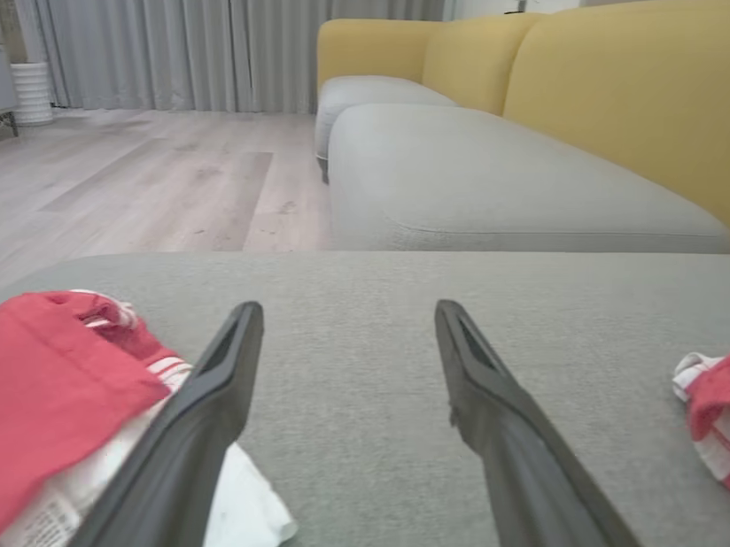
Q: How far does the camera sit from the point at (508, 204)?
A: Approximately 0.6 m.
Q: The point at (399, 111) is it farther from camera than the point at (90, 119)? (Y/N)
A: N.
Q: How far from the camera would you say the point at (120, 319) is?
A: Approximately 0.2 m.
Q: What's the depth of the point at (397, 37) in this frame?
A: Approximately 2.6 m.
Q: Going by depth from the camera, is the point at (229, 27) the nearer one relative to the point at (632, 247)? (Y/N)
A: N.
